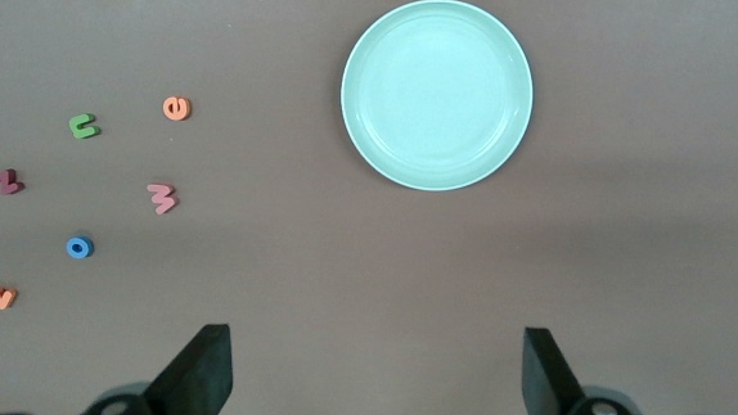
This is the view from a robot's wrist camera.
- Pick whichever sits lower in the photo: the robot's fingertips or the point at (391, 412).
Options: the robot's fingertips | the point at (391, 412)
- the point at (391, 412)
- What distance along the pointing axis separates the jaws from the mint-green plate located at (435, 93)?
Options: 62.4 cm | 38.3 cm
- 38.3 cm
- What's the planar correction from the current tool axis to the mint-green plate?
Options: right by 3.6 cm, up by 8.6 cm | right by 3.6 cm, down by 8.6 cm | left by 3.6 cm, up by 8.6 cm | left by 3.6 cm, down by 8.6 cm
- right by 3.6 cm, up by 8.6 cm
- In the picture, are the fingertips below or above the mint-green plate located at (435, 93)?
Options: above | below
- below
